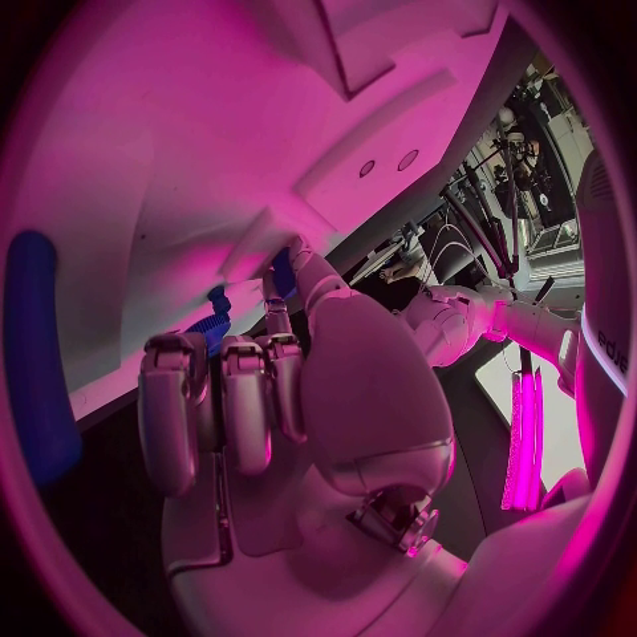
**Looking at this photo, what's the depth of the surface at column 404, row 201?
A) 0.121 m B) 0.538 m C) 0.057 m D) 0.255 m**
D) 0.255 m

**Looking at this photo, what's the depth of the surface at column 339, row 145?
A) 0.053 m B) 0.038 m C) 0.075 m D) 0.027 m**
C) 0.075 m

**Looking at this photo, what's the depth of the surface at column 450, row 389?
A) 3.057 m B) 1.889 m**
B) 1.889 m

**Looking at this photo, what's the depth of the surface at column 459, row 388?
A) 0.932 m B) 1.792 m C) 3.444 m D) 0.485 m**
B) 1.792 m

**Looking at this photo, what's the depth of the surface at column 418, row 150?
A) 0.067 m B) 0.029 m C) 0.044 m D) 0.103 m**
D) 0.103 m

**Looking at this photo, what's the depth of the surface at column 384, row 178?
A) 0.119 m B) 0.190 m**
A) 0.119 m

